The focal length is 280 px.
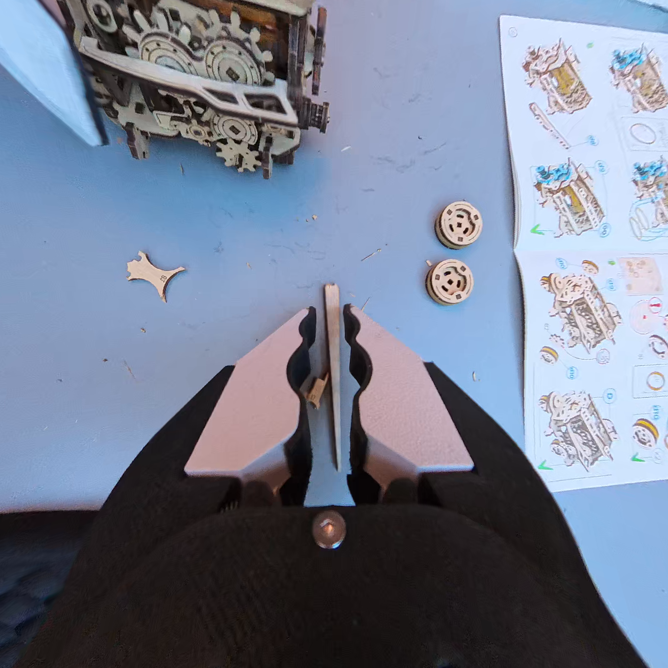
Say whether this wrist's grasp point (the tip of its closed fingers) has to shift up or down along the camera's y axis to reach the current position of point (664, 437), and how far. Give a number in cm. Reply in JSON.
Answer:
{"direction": "down", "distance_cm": 8.2}

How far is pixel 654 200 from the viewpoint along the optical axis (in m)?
0.185

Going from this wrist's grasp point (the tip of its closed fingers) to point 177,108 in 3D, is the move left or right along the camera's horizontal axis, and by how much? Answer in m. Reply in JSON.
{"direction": "left", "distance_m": 0.065}

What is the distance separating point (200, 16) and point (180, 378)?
5.79 inches

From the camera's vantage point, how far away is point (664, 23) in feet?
0.653

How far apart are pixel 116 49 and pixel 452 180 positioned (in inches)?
6.66

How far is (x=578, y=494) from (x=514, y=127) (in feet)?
0.778

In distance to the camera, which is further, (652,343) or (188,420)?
(652,343)

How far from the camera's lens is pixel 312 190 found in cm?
16.4

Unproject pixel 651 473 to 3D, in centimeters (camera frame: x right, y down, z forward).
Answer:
(20.9, 9.2, 18.4)

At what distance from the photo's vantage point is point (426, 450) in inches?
2.67

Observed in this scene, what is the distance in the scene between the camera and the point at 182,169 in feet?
0.508

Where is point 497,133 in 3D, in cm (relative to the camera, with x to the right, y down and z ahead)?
(10.5, -12.9, 18.0)

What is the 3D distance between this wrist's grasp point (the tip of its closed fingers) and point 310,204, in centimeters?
6.4

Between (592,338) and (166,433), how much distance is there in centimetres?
23.4

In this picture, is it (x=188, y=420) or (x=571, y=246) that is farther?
(x=571, y=246)

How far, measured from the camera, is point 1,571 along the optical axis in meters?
0.120

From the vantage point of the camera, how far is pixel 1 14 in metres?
0.073

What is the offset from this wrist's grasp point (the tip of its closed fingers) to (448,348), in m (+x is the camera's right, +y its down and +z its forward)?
(0.072, 0.022, 0.018)

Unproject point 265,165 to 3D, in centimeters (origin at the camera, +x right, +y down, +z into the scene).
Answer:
(-3.4, -8.3, 13.8)

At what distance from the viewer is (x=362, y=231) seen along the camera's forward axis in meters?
0.167

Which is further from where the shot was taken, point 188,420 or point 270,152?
point 270,152

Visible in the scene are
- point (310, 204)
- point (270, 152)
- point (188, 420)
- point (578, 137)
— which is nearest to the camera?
point (188, 420)

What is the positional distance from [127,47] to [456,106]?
17.5 centimetres

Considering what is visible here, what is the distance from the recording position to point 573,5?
19.0cm

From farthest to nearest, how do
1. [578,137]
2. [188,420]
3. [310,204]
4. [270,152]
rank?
[578,137], [310,204], [270,152], [188,420]

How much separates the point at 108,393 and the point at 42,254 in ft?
0.260
